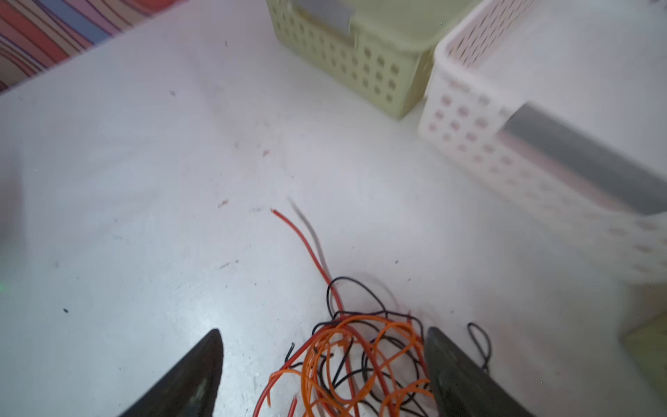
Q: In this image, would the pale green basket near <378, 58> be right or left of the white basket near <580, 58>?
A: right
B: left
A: B
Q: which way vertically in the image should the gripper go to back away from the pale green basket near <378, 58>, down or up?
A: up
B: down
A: B
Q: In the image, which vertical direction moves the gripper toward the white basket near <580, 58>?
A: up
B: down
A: A
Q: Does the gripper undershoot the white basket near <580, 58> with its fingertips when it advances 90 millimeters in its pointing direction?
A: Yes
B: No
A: A
